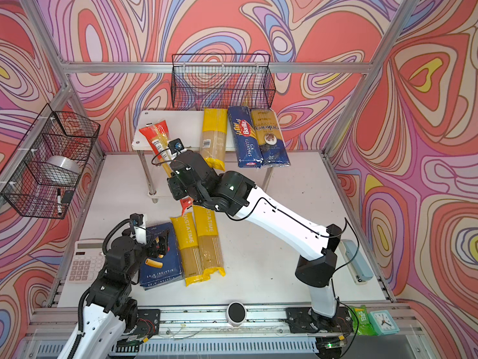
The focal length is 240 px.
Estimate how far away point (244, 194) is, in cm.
47.2
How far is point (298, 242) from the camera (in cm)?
46.6
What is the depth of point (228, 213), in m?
0.501
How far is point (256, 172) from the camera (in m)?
1.107
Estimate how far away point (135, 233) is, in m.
0.666
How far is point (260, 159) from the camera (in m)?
0.682
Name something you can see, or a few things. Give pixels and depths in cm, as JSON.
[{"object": "blue clear spaghetti bag", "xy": [274, 153], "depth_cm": 70.6}, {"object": "blue Barilla spaghetti box", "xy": [249, 155], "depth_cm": 69.1}, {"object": "round black white sensor", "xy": [236, 311], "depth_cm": 72.4}]
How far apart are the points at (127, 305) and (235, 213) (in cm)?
43.3
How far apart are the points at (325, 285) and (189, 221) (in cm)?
55.8
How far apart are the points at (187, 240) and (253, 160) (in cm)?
41.7
